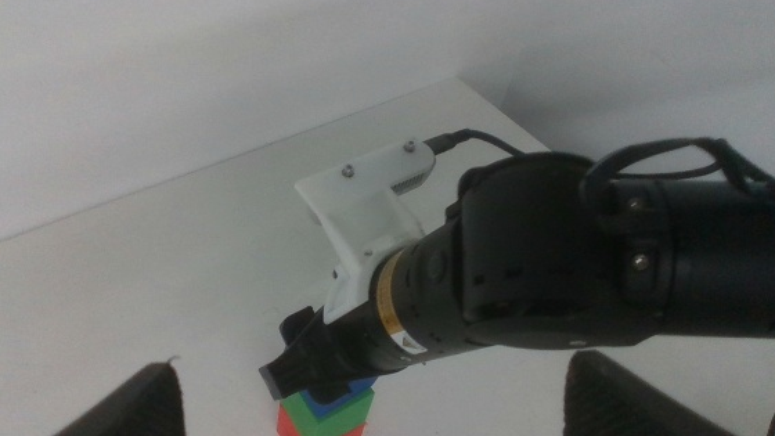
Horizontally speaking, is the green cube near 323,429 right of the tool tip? No.
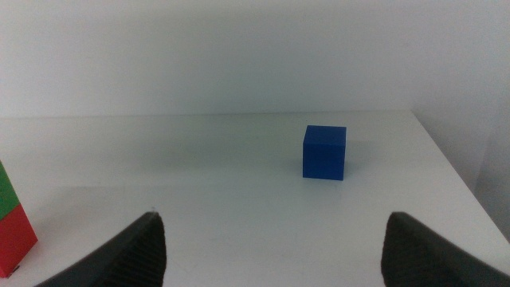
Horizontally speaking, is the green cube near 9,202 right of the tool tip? No.
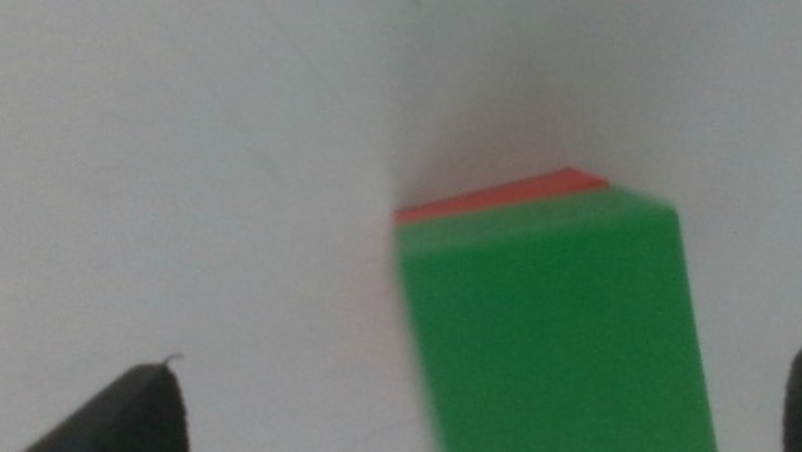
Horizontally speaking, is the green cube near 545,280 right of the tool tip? Yes.
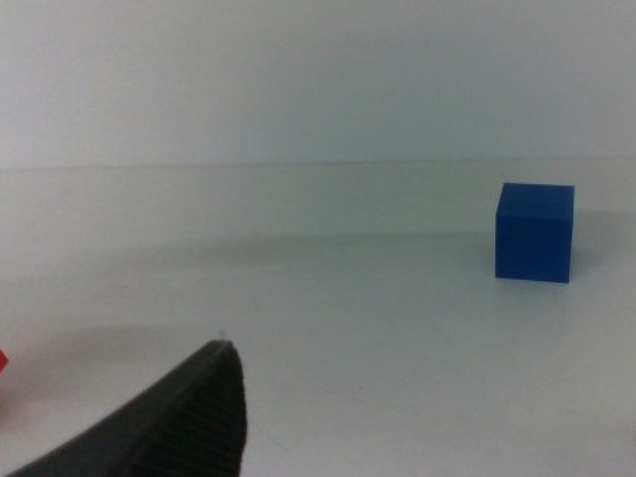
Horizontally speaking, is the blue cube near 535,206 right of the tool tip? Yes.
